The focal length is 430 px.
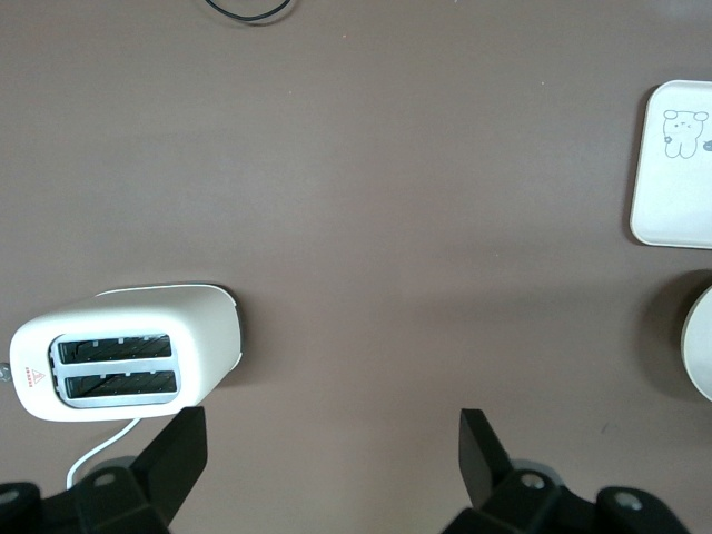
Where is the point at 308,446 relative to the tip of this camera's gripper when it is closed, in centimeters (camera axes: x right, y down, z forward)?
(-6.7, 20.5, 49.3)

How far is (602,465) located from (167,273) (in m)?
0.716

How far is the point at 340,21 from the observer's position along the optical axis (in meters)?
0.577

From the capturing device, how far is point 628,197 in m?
0.602

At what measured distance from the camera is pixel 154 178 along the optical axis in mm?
609

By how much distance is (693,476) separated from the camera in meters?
0.654

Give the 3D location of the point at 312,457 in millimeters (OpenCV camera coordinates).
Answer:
(-73, 286, 660)

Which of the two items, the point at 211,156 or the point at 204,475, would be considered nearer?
the point at 211,156

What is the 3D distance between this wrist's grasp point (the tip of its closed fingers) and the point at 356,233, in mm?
465

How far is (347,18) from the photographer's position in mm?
577

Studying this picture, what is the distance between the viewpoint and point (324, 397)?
64.7cm

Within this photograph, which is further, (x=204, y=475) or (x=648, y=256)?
(x=204, y=475)

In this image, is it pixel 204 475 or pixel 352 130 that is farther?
pixel 204 475

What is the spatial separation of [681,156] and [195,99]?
2.216 ft

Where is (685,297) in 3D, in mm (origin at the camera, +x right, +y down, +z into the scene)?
(473, 37, 619)

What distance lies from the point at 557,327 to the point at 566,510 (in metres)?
0.582

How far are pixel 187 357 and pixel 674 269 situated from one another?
0.666m

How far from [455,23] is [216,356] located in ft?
1.758

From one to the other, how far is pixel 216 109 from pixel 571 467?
74.4 cm

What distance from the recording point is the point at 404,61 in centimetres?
58.3

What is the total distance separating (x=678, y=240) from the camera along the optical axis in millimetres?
603

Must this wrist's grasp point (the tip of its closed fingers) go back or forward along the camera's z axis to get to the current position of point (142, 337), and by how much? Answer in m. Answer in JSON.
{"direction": "forward", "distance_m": 0.344}

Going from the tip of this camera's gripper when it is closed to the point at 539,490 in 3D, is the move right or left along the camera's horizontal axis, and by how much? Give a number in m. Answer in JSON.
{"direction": "right", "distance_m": 0.053}

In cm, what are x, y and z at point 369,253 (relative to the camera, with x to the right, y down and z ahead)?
(1.5, -2.7, 61.8)

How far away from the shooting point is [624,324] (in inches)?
24.62
